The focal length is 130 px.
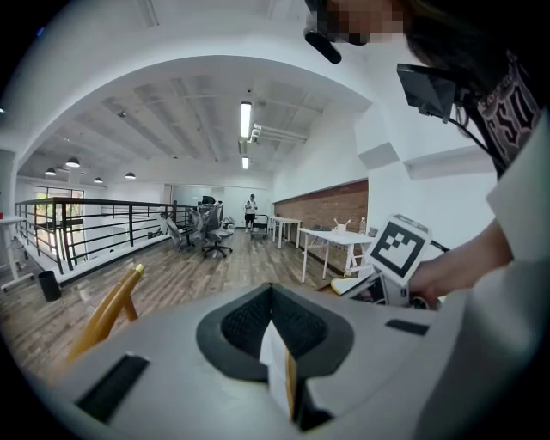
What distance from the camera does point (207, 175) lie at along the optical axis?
5.279m

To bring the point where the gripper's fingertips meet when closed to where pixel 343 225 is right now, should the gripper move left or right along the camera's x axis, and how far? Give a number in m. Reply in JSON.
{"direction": "right", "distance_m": 0.645}

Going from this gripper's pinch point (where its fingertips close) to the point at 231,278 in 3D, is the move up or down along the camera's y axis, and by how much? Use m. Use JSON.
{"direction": "down", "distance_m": 0.747}

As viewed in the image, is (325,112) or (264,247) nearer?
(325,112)

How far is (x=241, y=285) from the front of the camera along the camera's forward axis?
1.490 metres

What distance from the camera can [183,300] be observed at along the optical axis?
1.032 metres

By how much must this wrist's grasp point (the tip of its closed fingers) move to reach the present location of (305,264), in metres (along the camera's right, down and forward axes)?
(0.410, 0.532, 1.531)

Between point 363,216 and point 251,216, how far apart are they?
376.5 centimetres

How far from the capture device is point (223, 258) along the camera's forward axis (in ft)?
7.664

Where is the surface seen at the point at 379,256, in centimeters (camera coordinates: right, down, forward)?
(13.1, 4.5, 13.2)

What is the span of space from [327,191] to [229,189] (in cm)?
458.0

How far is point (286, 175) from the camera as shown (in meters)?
4.381

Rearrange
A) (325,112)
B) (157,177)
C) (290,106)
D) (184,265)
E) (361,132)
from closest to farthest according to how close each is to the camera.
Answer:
(361,132) < (184,265) < (325,112) < (290,106) < (157,177)

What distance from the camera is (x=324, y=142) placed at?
7.008 ft

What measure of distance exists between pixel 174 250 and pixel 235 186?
13.177ft

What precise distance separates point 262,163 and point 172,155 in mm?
4124

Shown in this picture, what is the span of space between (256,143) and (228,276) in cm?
325.3

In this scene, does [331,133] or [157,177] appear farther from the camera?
[157,177]

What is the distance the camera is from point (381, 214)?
1.077 metres

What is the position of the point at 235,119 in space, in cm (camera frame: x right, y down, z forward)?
(-104.5, -279.0, 295.9)

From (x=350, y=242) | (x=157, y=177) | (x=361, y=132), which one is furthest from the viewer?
(x=157, y=177)

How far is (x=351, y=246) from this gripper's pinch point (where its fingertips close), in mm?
991

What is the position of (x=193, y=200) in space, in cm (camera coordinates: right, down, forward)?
(-368.2, -90.1, 537.8)

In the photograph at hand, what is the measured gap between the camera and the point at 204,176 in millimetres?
5238

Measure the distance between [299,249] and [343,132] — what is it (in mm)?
2763

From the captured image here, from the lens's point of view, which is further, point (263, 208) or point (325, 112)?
point (263, 208)

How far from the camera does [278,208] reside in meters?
5.851
